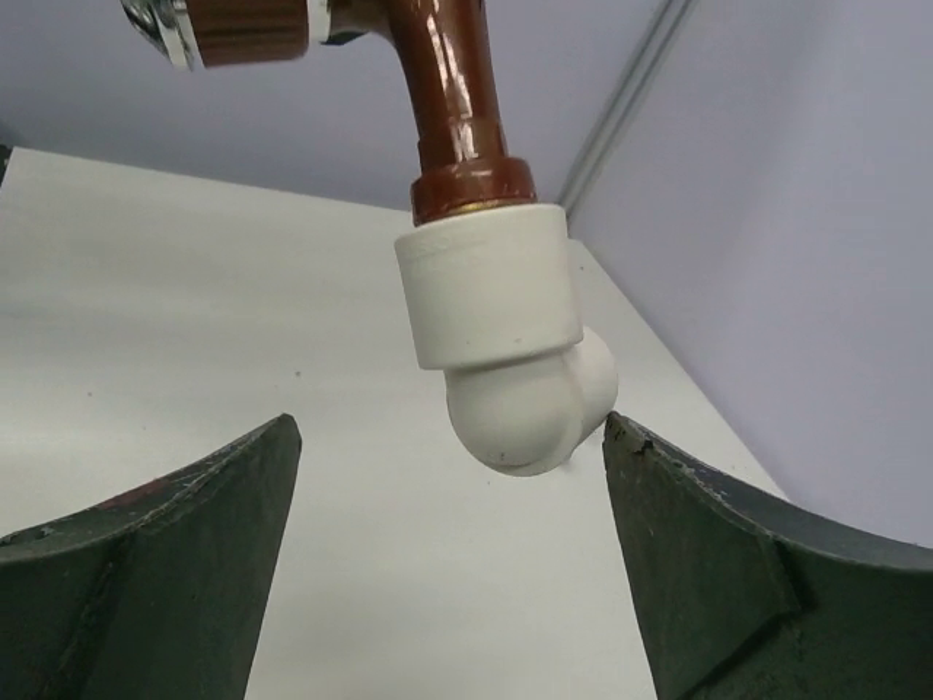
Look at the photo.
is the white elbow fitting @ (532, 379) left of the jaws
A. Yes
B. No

B

